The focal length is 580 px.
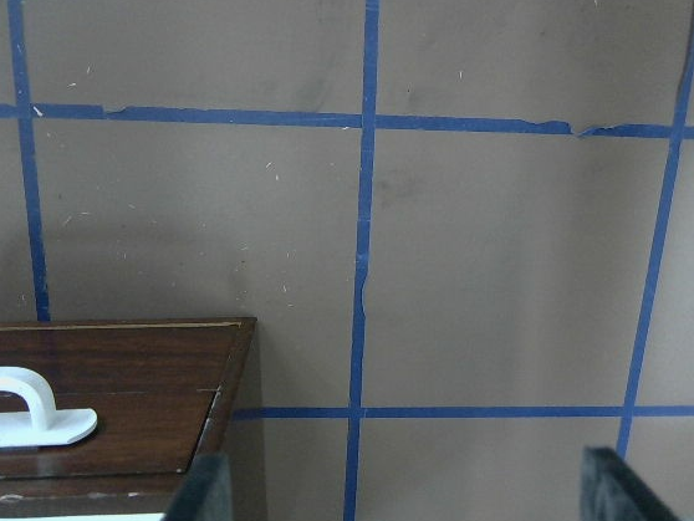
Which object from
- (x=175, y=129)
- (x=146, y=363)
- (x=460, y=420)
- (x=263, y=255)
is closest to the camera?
(x=146, y=363)

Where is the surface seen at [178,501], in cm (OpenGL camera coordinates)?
(-3.6, -5.1, -12.3)

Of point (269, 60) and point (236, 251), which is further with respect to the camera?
point (236, 251)

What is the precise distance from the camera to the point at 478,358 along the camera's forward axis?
47.8 centimetres

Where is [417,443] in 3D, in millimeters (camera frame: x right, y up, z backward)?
(60, -157, -497)

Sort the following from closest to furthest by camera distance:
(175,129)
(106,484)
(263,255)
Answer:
1. (106,484)
2. (175,129)
3. (263,255)

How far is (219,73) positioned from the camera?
16.10 inches

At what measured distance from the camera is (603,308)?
1.549 feet

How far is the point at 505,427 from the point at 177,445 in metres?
0.298

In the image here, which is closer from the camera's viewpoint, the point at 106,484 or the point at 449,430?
the point at 106,484

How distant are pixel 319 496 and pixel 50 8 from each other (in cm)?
43.2

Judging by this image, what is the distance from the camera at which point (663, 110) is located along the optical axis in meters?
0.431

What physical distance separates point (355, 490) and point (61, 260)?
307mm

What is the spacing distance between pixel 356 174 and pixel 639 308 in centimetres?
26.1

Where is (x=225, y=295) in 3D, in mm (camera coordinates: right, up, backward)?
(-95, -27, -453)

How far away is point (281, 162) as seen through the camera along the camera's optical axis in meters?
0.428

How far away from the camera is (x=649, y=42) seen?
418 mm

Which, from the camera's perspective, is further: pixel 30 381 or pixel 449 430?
pixel 449 430

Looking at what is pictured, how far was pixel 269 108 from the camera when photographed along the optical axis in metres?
0.417

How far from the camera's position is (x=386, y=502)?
51.1cm

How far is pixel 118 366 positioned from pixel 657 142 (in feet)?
1.391

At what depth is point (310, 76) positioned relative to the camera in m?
0.412

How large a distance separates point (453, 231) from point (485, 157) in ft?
0.202
